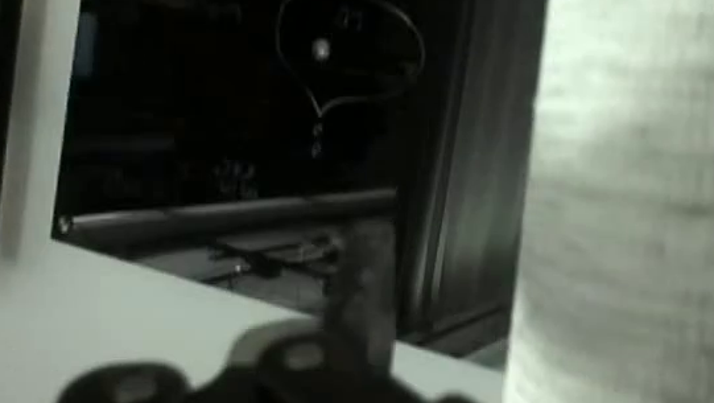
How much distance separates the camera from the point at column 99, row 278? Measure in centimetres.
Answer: 189.9 centimetres
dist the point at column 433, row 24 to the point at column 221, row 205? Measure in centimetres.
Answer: 51.3 centimetres
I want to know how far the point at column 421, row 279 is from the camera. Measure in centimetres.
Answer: 157.5 centimetres
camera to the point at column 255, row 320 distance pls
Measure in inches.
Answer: 68.0 inches
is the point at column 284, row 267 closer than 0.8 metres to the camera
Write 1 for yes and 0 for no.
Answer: 0
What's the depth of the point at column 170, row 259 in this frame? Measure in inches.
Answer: 70.9 inches
